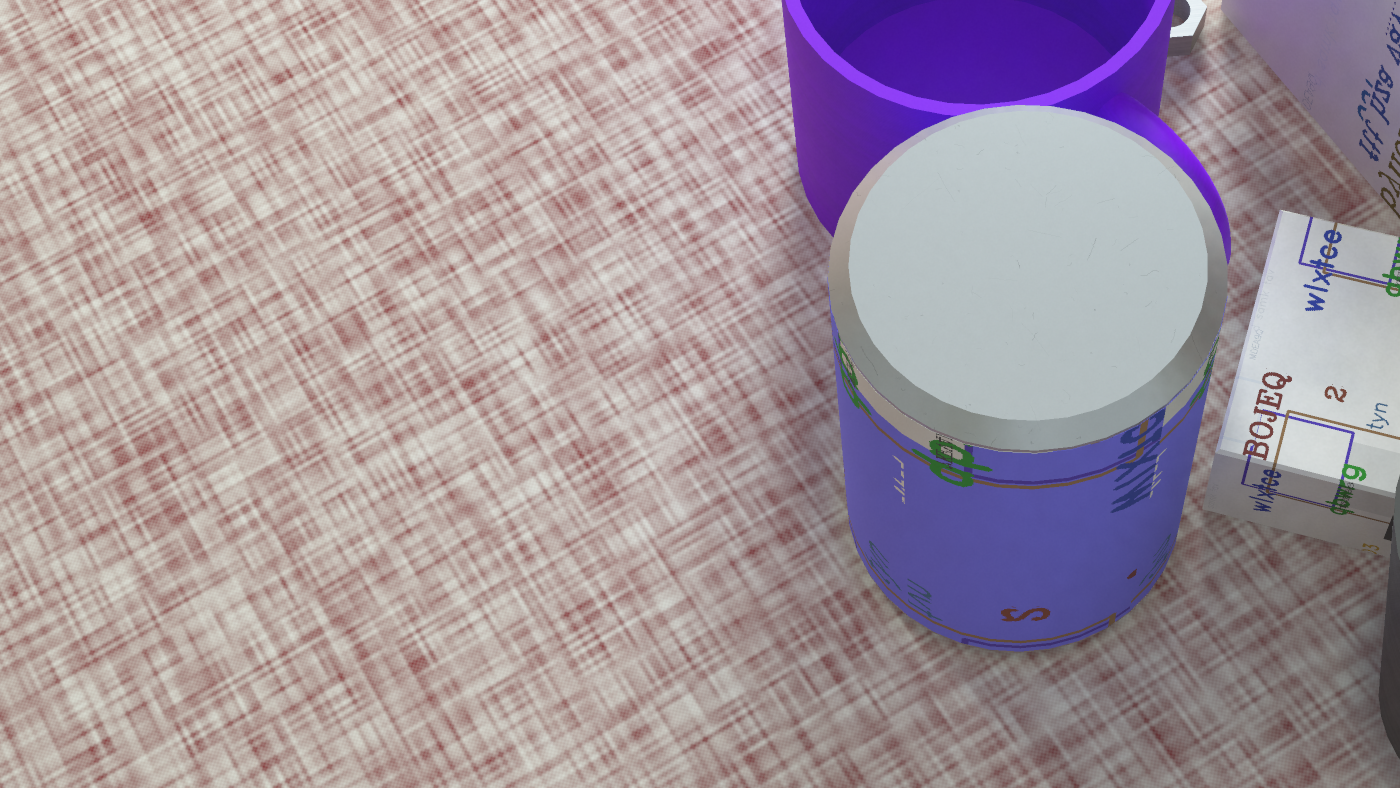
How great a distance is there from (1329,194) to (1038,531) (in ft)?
0.508

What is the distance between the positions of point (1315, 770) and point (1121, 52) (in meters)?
0.157

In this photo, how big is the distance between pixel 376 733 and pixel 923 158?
0.594 feet

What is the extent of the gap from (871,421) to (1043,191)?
54 mm

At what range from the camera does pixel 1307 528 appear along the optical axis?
1.758 ft

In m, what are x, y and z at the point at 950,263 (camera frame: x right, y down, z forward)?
(0.046, -0.024, 0.453)

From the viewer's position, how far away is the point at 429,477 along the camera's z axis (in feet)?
1.857

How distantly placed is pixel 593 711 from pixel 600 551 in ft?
0.125

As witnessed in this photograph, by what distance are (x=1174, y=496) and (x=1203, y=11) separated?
15.4cm

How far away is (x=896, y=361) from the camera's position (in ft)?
1.461

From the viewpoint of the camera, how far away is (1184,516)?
54.5 cm

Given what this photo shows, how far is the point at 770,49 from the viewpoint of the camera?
0.612 metres

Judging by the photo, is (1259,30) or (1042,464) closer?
(1042,464)

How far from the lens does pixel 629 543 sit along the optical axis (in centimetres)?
55.4

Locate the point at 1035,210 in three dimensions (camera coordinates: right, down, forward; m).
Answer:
(0.063, -0.034, 0.457)

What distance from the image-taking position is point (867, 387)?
452 millimetres

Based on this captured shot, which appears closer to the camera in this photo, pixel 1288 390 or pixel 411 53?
pixel 1288 390

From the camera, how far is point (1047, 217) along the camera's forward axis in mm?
456

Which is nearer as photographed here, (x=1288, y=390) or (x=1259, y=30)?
(x=1288, y=390)

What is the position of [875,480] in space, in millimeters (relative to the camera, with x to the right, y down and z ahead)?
(35, 17, 487)

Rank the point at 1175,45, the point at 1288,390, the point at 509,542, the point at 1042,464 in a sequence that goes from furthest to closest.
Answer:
the point at 1175,45 → the point at 509,542 → the point at 1288,390 → the point at 1042,464

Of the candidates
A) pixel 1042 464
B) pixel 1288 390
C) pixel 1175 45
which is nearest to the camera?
pixel 1042 464

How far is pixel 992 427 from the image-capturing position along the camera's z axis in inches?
17.29
